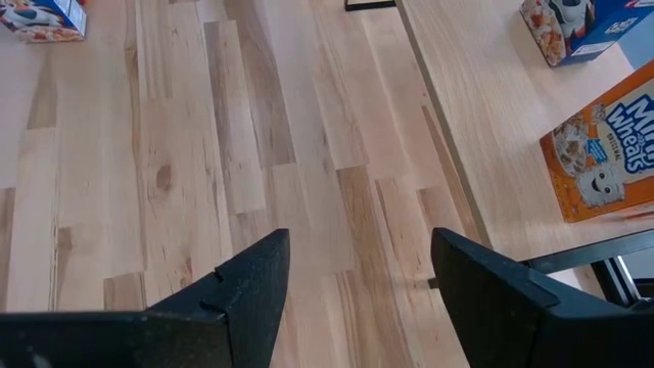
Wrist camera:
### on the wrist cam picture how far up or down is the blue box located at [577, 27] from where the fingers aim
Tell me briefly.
Looks like 8.2 cm up.

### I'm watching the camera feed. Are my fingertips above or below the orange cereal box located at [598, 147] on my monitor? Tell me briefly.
The fingertips appear below the orange cereal box located at [598, 147] in the picture.

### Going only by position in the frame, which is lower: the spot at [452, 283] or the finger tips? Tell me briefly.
In the frame, the spot at [452, 283] appears lower than the finger tips.

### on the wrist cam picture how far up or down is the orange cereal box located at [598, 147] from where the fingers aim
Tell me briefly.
Looks like 0.3 cm up.

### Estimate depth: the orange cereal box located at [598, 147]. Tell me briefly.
Approximately 21.6 cm.

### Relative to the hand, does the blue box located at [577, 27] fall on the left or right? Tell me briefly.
Hmm, right.

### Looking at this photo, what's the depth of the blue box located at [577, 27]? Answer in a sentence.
The depth is 26.3 cm.

